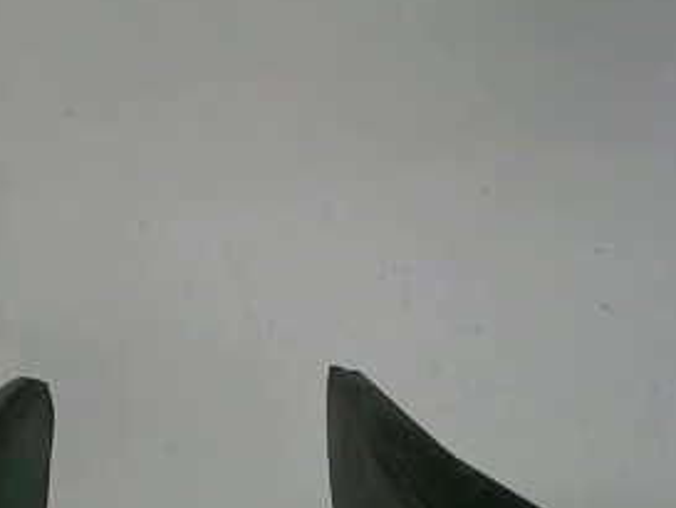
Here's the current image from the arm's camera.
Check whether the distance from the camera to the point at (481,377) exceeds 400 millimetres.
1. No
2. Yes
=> 1.
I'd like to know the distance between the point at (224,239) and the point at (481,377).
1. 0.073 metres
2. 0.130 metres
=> 2.
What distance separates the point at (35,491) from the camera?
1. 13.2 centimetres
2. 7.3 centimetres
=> 1.
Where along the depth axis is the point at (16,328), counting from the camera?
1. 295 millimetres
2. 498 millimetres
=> 2.
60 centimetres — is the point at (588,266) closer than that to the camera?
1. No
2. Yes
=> 2.
